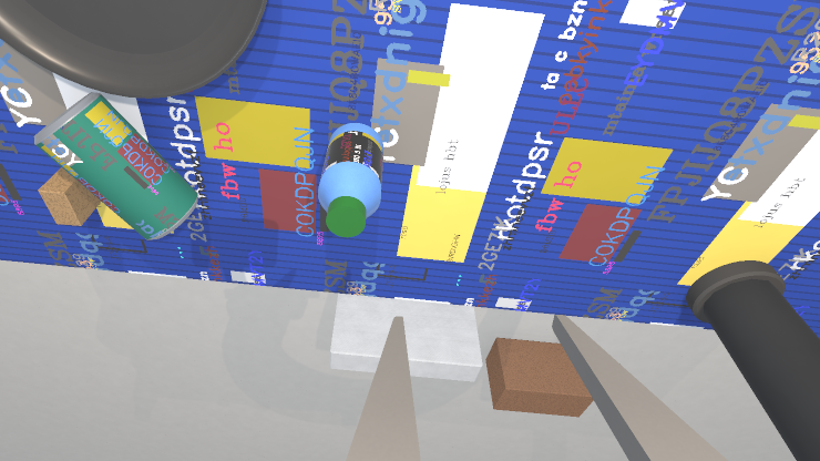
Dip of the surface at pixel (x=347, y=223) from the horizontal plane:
0°
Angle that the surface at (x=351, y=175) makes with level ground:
61°
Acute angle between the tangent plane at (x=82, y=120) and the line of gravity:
35°
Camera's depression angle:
50°
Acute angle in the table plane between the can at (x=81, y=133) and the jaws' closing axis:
61°
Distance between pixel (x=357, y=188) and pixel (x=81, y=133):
0.223 m
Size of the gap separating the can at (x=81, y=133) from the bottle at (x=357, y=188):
0.132 m
